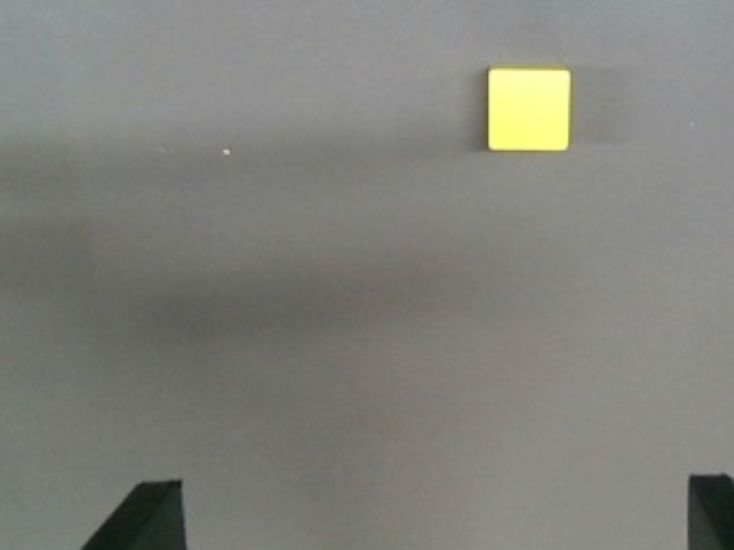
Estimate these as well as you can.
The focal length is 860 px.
How far is it from the spot at pixel (231, 144) over to the spot at pixel (598, 107)? Answer in inches.
9.8
how far away is the spot at pixel (724, 226) from the spot at pixel (261, 16)
Answer in inches.
13.5
What distance separates the spot at pixel (598, 107) from the camera? Answer in inches.
21.6
Estimate the camera's range to the spot at pixel (261, 16). Answer in inches.
22.3
please estimate depth for the spot at pixel (350, 394)
Answer in inches.
25.2
How far is the spot at pixel (231, 144) from where the picture was taken? Answer in inches.
23.5
How far into the scene is the spot at pixel (295, 109), counting from the camera? Answer in inches.
22.9
what is distance between the spot at pixel (573, 98) and the spot at pixel (295, 109)
Answer in inches.
7.4
